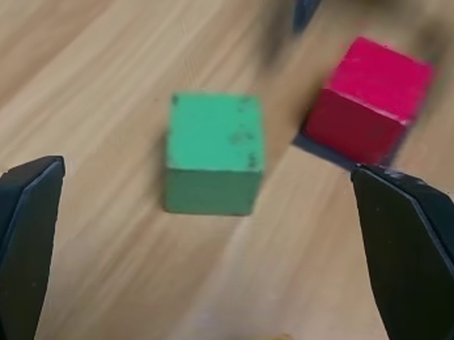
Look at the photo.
Which direction would be a mistaken instruction for sliding from the matte red cube at [372, 98] over to the light green matte cube at [215, 137] in this image, right or left?
Answer:
Right.
If the image were flipped only top to bottom, which side of the light green matte cube at [215, 137] would the matte red cube at [372, 98] be on, right or left?
Answer:
Right.
